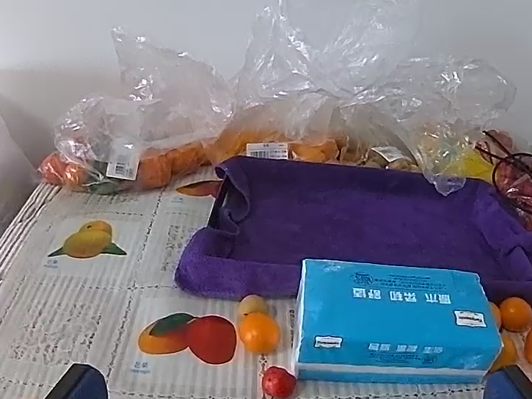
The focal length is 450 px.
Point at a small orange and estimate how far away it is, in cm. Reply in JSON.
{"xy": [257, 327], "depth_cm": 35.0}
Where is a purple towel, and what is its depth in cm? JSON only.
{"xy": [277, 215], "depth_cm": 51.4}
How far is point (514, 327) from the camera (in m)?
0.382
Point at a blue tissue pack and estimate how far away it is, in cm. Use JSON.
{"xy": [367, 320], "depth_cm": 31.6}
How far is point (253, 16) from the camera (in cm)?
57.6
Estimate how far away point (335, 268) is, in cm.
35.7
